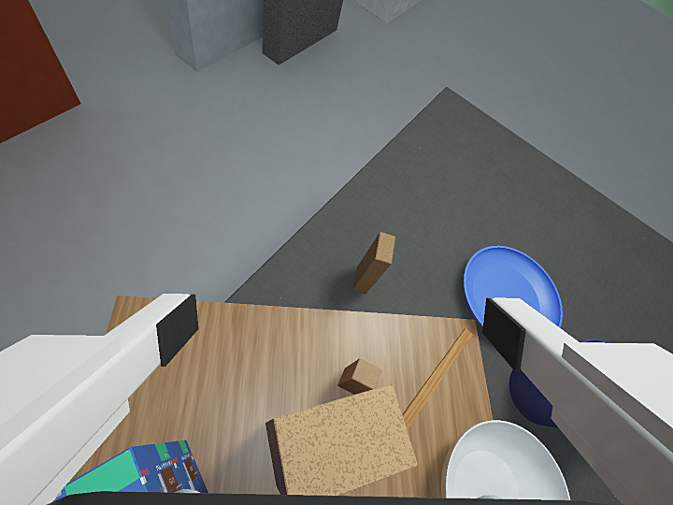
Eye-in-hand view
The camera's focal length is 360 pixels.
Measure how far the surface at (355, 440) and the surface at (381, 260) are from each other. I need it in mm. 169
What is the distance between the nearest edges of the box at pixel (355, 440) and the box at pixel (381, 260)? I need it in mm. 121
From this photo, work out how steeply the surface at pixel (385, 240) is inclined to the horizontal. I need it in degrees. 0
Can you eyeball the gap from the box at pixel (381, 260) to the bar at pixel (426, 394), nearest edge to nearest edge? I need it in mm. 117
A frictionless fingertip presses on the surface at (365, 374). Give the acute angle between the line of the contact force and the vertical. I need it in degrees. 0
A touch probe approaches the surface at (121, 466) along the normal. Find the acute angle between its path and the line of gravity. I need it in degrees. 0
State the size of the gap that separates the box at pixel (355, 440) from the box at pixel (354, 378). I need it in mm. 6
